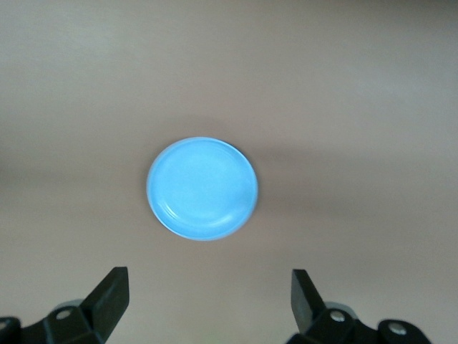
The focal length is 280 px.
The blue plate appears at a camera distance of 521 mm.
The width across the blue plate works out to 201 mm.
